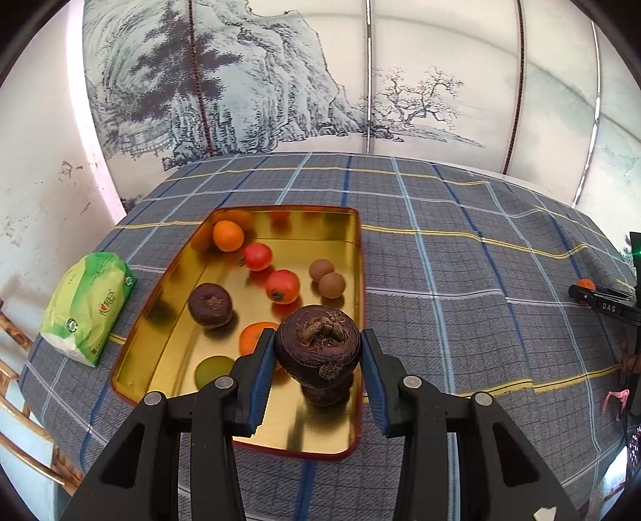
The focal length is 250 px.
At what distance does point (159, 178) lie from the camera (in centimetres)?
71.1

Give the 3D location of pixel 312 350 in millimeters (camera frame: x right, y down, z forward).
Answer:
(-3, 32, 98)

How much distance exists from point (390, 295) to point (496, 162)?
0.750 m

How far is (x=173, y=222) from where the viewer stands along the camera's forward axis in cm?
36.4

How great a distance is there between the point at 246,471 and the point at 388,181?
1.571 feet

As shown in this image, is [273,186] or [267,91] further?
[267,91]

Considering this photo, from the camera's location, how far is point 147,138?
596mm

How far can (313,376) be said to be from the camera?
0.315 ft

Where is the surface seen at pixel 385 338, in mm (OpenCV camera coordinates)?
(57, 57, 201)

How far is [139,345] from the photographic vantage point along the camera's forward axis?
0.156m

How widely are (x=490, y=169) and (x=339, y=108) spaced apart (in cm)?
53.5

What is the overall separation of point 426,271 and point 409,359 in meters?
0.113

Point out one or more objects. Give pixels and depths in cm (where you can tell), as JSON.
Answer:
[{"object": "gold tin", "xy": [256, 437]}, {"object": "mangosteen", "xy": [317, 345], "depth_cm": 9.9}]

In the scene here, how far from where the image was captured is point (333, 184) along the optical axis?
424 millimetres

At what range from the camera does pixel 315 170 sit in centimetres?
48.1

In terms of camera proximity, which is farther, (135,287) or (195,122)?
(195,122)

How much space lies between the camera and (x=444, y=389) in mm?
162
